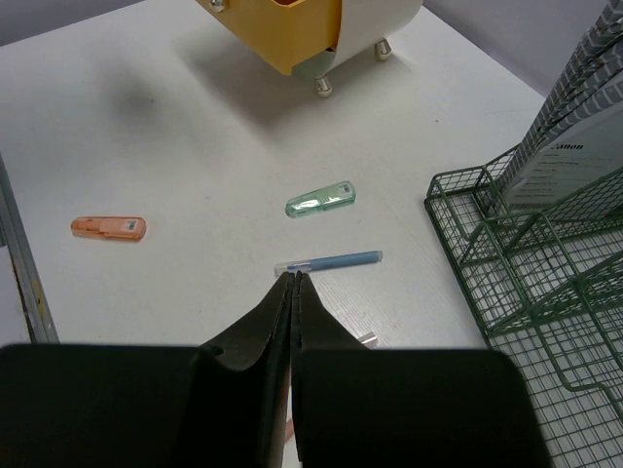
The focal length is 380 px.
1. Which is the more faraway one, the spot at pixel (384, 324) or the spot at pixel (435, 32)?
the spot at pixel (435, 32)
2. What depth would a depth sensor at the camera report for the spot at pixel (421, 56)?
60.0 centimeters
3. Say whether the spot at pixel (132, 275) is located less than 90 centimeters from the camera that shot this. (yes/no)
yes
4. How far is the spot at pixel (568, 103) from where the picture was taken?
31.2 centimeters
